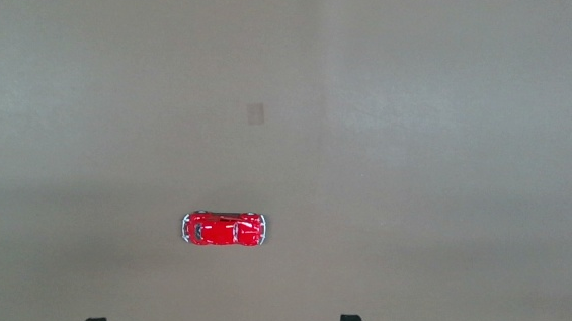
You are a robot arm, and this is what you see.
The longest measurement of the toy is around 4.7 in.
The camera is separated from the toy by 21.0 in.
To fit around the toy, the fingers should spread 1.7 in.
